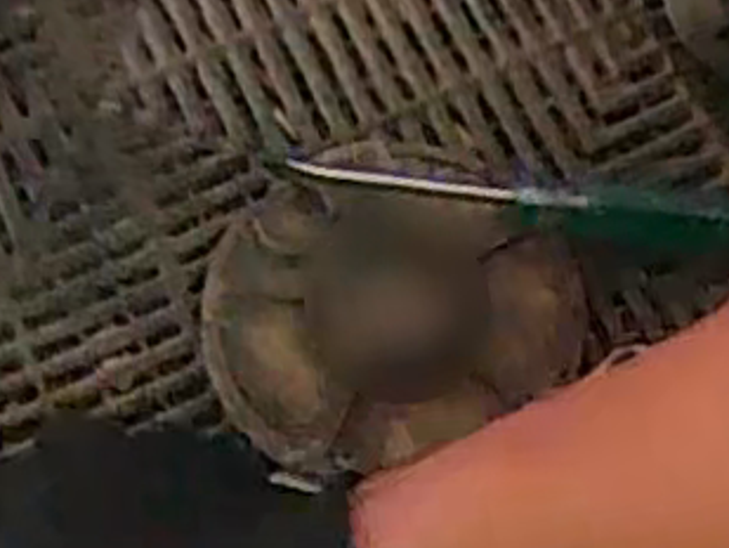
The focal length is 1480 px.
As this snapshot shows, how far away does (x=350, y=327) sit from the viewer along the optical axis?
56.0 centimetres

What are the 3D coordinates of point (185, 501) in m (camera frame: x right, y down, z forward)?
(-0.052, 0.066, 0.441)

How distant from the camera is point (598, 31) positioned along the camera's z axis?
61.5 cm

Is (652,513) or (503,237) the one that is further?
(503,237)

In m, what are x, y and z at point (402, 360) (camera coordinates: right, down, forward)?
(0.014, 0.032, 0.558)

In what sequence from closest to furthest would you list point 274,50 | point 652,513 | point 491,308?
point 652,513
point 491,308
point 274,50

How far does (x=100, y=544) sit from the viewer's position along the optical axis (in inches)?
17.11

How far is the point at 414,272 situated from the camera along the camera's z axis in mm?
568

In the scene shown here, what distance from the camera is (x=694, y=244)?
1.914 feet

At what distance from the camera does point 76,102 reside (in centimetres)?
61.5

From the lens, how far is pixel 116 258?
591 millimetres

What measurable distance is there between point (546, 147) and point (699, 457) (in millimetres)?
262

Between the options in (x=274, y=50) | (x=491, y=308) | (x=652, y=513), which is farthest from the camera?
(x=274, y=50)

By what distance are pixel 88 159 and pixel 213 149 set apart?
50 millimetres

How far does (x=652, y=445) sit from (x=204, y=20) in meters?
0.33

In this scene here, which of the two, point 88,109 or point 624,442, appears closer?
point 624,442

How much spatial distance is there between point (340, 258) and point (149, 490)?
0.503 ft

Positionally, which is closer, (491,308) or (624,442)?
(624,442)

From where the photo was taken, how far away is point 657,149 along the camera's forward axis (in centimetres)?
59.7

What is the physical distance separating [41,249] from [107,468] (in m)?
0.17

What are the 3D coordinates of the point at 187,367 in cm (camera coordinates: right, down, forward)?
(-6.8, 3.5, 57.8)

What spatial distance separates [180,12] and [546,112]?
16.0 centimetres

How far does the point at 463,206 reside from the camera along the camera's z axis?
57.7cm
